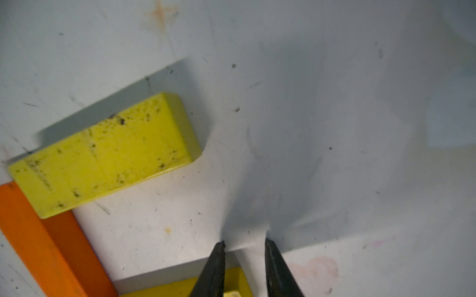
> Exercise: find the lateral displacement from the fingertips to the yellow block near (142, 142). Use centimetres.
Left by 4.2cm.
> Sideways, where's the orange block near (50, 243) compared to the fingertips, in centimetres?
Left by 10.2cm.
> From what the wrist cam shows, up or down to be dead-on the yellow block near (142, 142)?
Up.
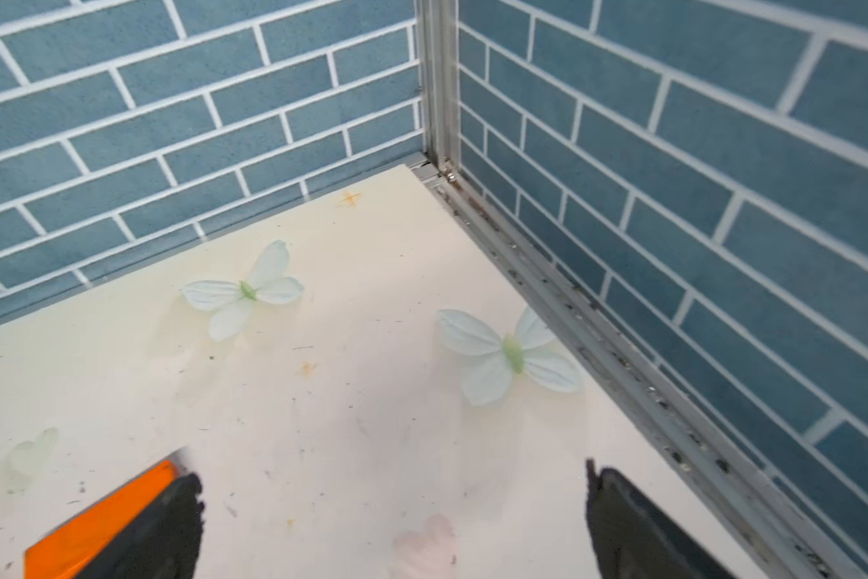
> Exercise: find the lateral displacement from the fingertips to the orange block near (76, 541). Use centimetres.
Left by 19.1cm.
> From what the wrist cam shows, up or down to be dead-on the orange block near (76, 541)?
Down.
